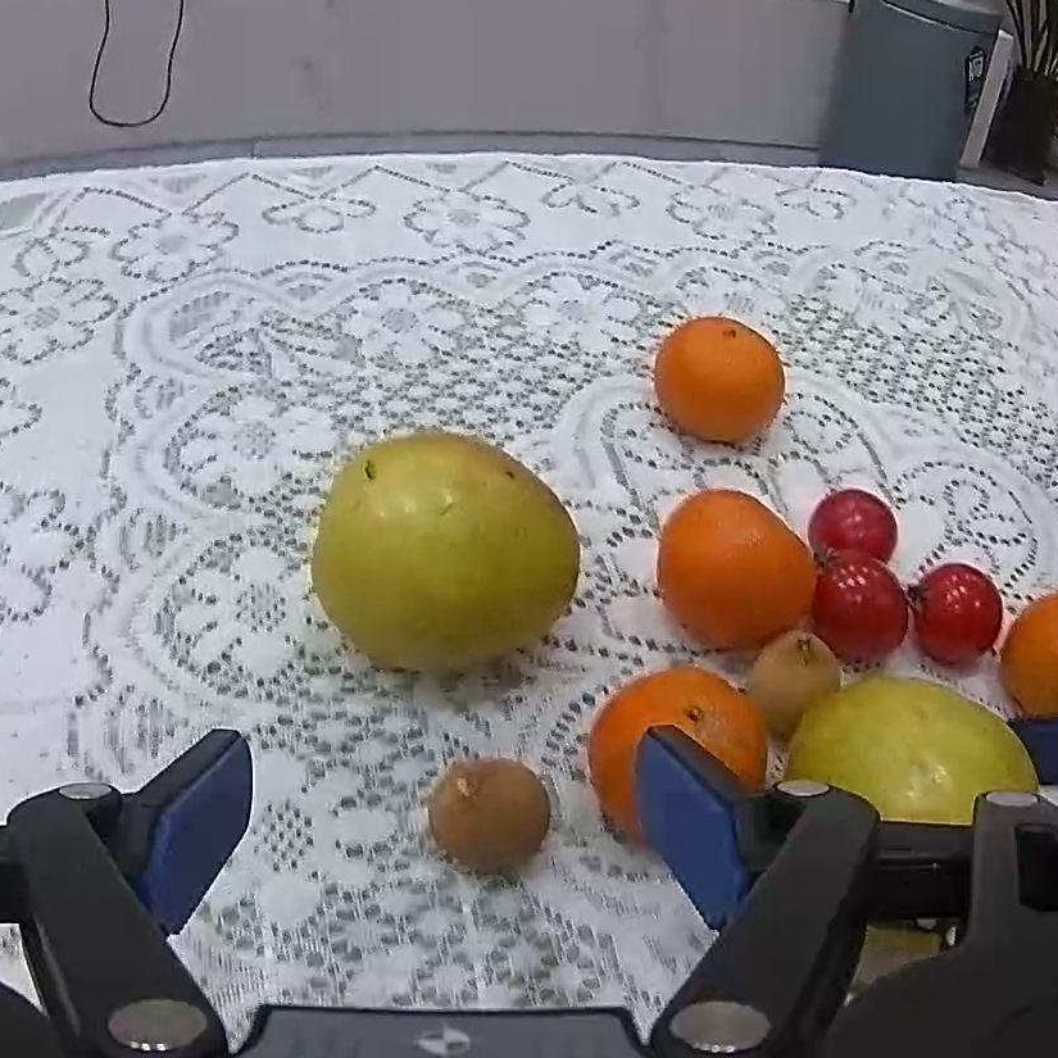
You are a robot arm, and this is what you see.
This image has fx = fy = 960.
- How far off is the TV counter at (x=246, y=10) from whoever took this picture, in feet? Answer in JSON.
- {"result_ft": 4.2}
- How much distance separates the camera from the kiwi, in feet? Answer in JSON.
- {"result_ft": 0.7}
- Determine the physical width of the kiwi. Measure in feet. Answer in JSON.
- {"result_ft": 0.1}
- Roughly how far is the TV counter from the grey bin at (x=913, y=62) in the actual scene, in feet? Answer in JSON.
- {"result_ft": 3.4}
